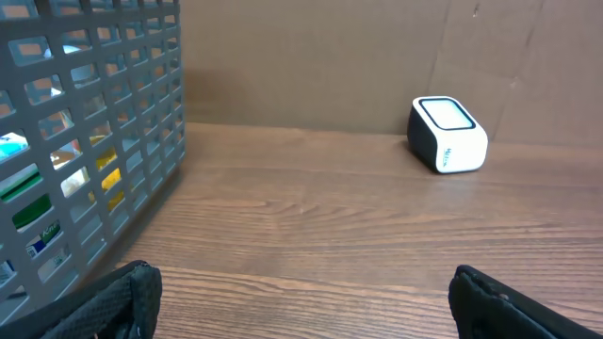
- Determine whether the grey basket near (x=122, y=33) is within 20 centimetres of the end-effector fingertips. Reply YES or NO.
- NO.
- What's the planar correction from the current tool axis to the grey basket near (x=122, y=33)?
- Left: 14.7 centimetres and up: 6.4 centimetres.
